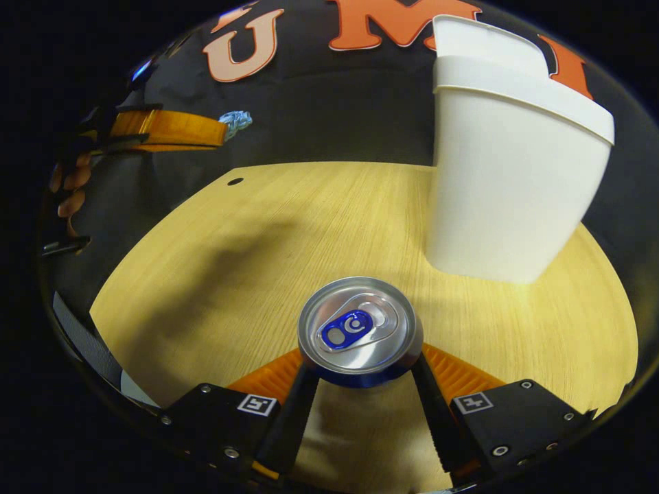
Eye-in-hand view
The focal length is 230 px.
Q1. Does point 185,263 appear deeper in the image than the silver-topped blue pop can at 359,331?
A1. Yep

